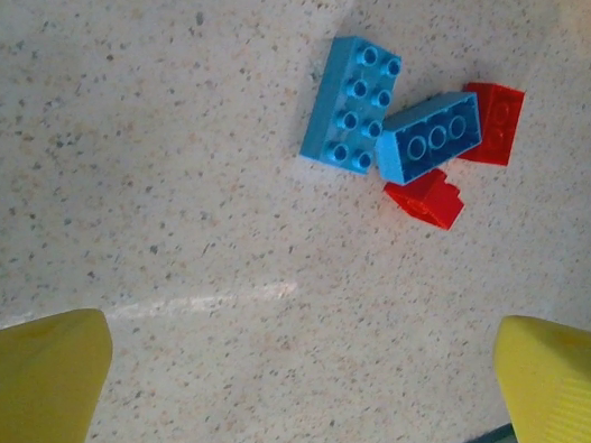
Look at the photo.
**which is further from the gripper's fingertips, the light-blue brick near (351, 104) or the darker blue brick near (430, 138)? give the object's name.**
The darker blue brick.

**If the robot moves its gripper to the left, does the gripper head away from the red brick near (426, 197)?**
Yes.

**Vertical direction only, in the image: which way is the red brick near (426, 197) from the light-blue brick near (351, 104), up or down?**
Down.

